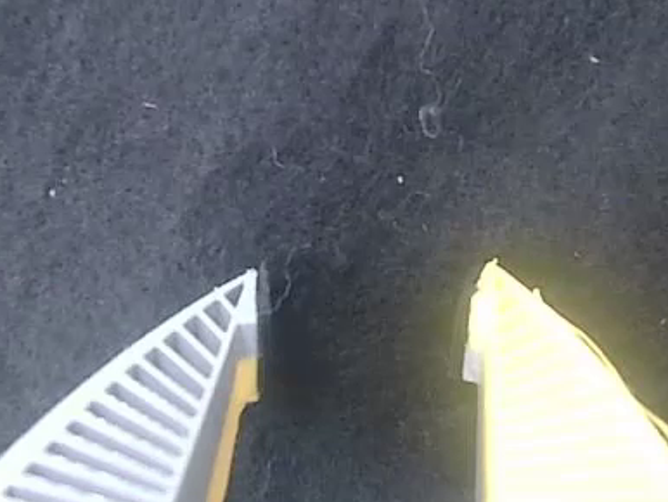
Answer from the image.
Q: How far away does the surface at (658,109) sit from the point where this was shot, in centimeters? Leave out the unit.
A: 13.1
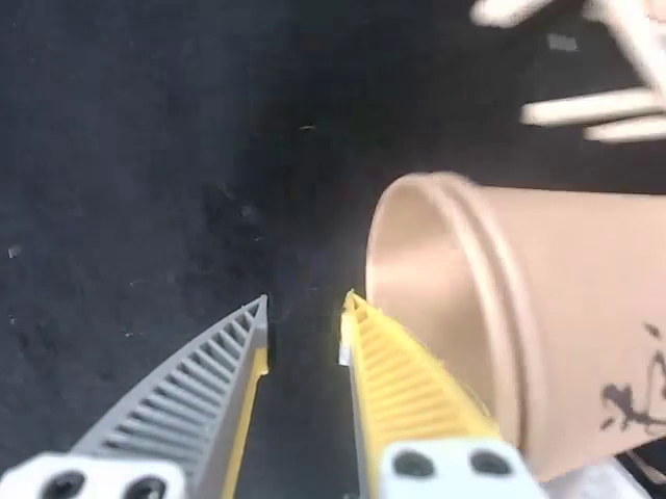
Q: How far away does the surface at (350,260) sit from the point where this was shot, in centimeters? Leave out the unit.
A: 15.8
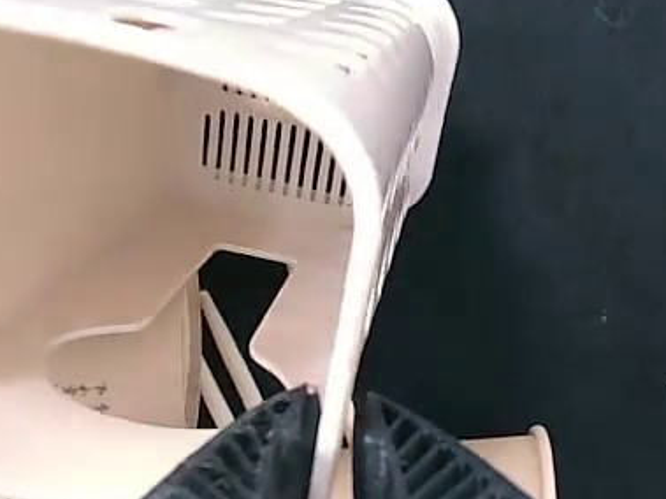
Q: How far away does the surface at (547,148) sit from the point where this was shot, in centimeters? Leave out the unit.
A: 26.1
